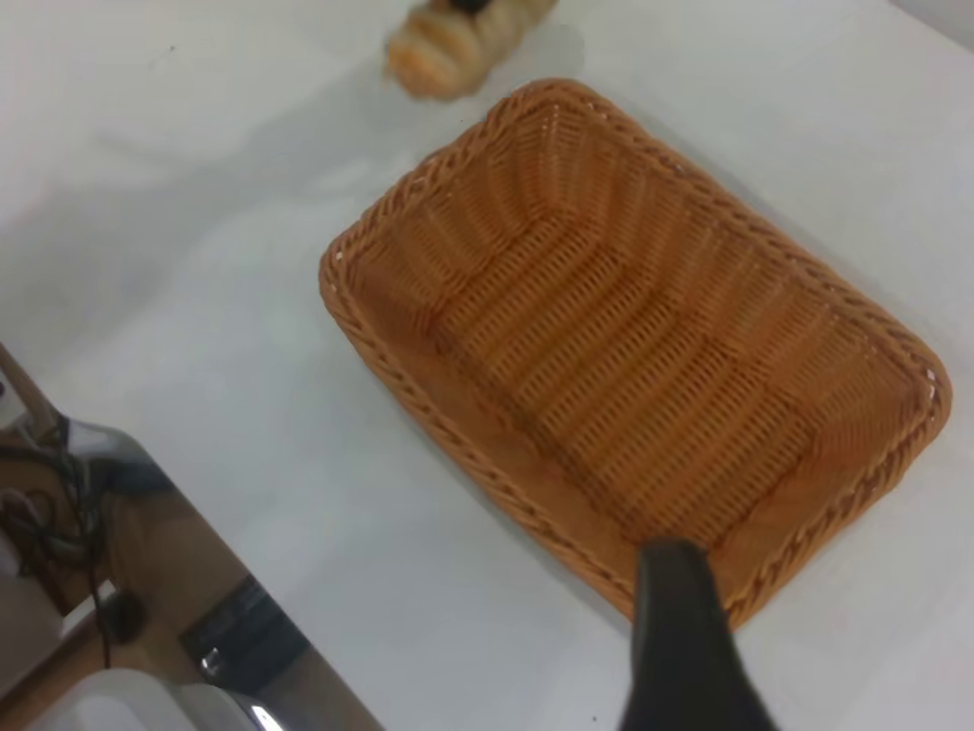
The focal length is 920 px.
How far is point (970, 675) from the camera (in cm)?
48.4
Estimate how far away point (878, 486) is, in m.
0.43
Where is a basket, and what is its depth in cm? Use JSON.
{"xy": [630, 358], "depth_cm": 55.6}
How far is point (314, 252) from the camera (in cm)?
62.3
